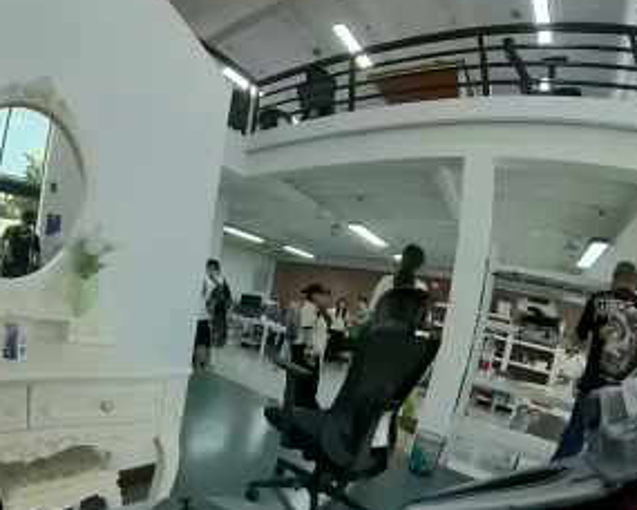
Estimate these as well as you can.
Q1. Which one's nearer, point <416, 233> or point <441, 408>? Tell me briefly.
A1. The closer one is point <441, 408>.

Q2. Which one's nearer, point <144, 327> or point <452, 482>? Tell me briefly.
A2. The closer one is point <144, 327>.

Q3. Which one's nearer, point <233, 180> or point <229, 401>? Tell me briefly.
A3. The closer one is point <229, 401>.

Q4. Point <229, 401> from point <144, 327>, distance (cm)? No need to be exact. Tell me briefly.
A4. About 194 cm.

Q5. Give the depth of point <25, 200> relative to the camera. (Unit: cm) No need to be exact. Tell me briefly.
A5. Around 82 cm.

